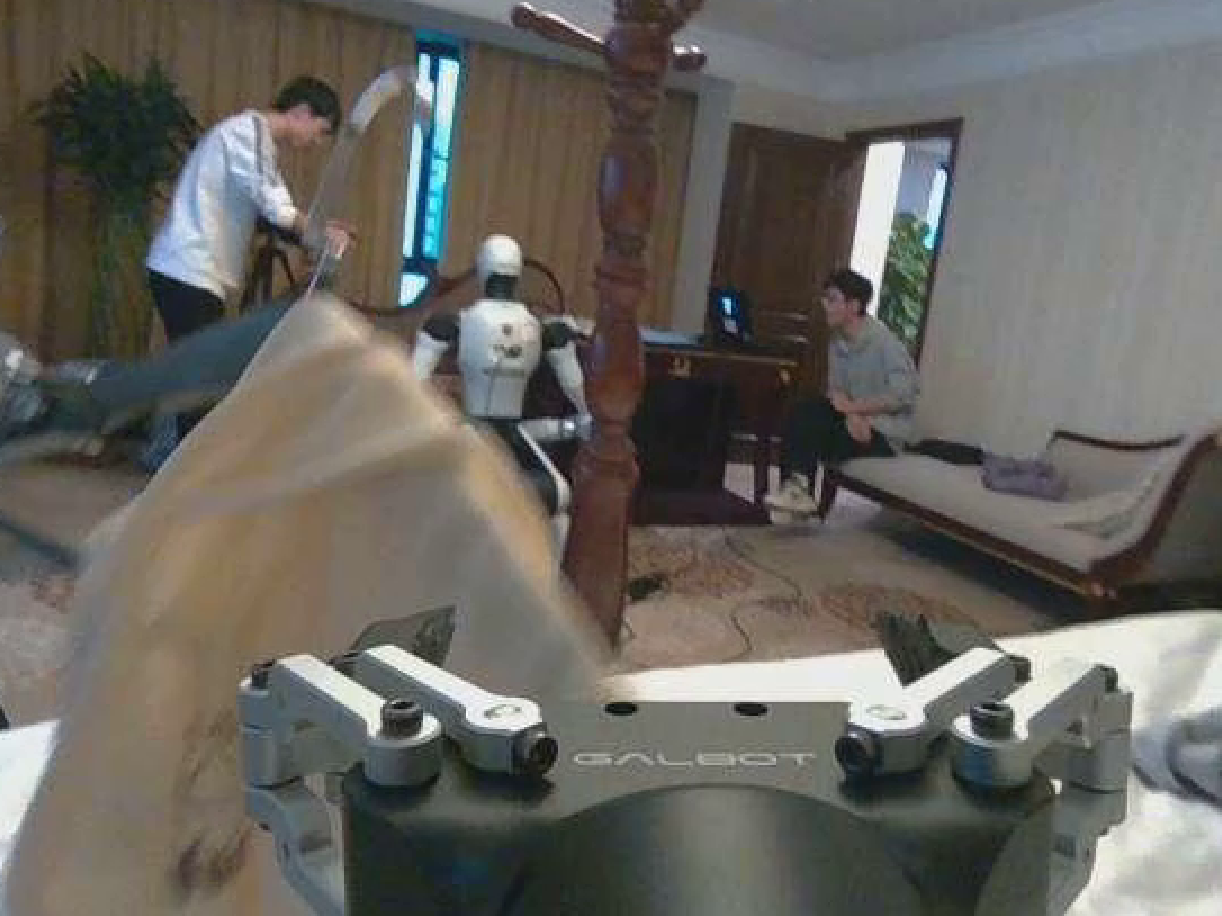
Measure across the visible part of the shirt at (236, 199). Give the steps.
Real size ≈ 59.0 cm
Edges: (200, 287), (267, 125)
Size in the image = sqrt((267 - 200)^2 + (287 - 125)^2) = 175 px
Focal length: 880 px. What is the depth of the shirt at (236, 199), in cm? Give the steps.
Distance = focal length * real size / size in the image = 880 * 59.0 / 175 = 296.7 cm
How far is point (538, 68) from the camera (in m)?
5.338
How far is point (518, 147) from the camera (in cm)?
539.6
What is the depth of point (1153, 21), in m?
3.673
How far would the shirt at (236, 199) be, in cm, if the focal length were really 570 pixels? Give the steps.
Distance = focal length * real size / size in the image = 570 * 59.0 / 175 = 192.2 cm
